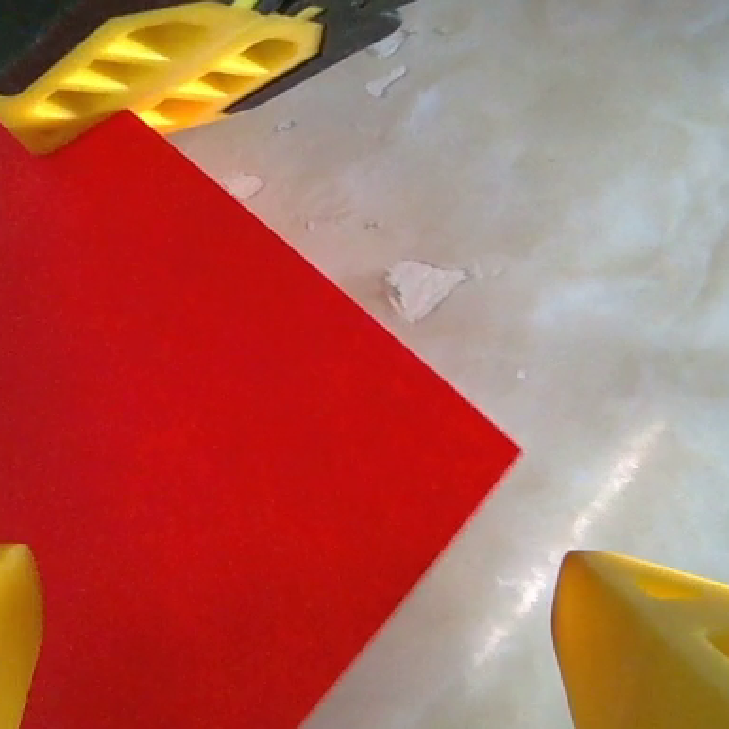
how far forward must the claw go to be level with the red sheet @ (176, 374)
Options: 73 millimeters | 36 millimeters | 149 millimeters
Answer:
36 millimeters
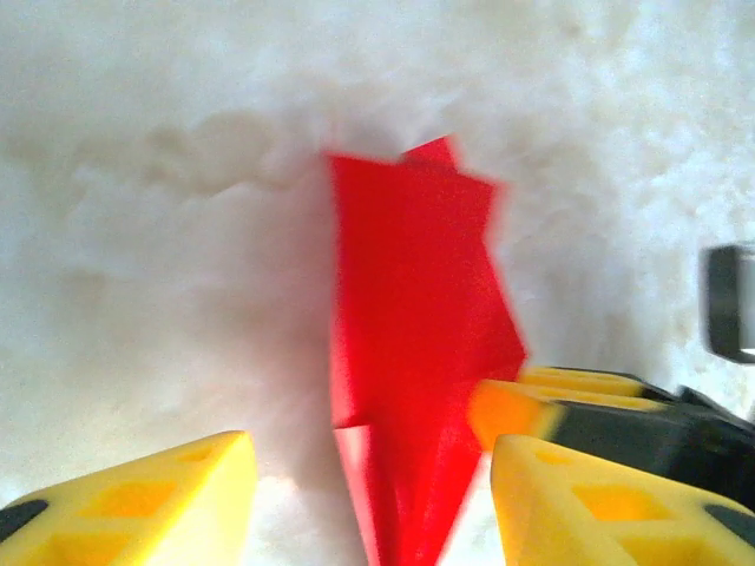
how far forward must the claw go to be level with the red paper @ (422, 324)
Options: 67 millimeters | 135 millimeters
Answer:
67 millimeters
